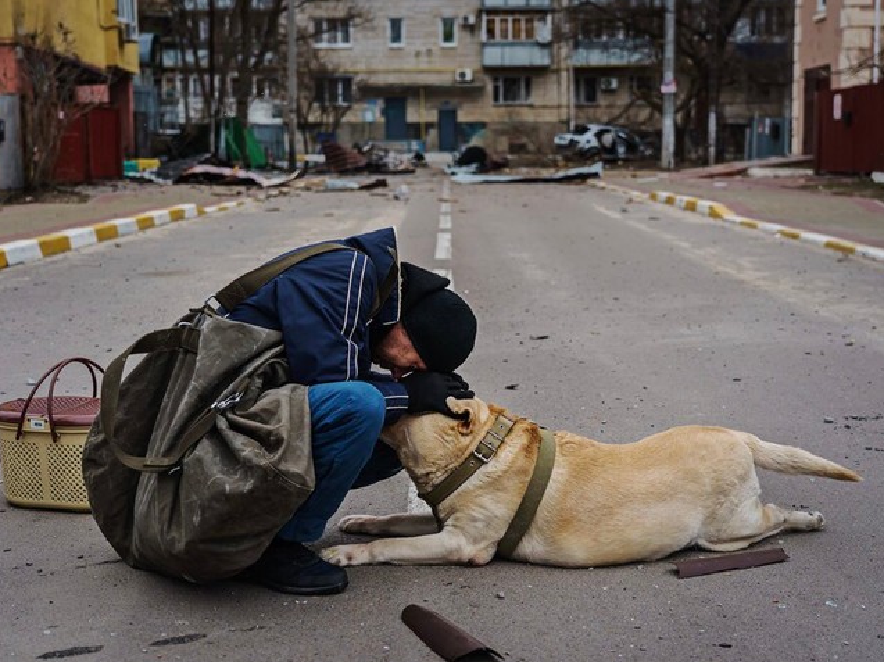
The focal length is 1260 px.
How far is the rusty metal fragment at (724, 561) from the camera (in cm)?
416.4
